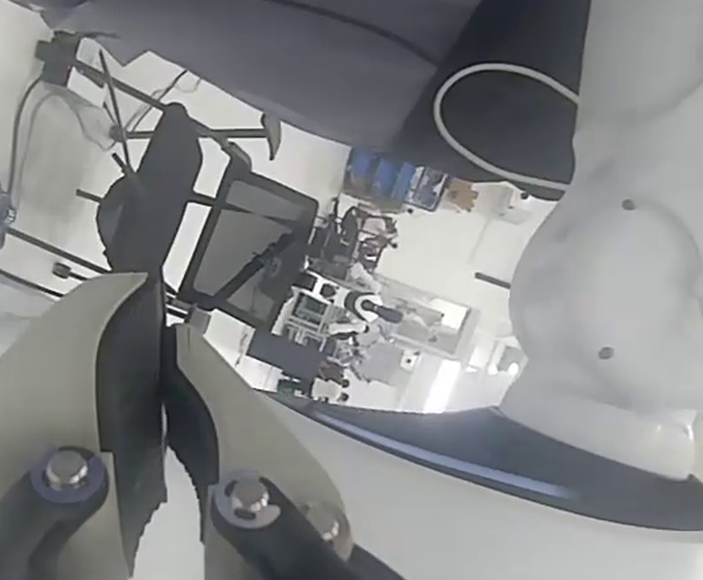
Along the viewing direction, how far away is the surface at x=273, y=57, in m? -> 0.557m
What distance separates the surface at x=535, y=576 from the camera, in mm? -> 282mm
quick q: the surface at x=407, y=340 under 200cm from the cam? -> no
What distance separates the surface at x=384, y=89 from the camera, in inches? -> 22.3in
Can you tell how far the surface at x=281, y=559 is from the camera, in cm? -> 7.7cm
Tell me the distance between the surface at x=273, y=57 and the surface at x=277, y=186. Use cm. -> 164.5cm
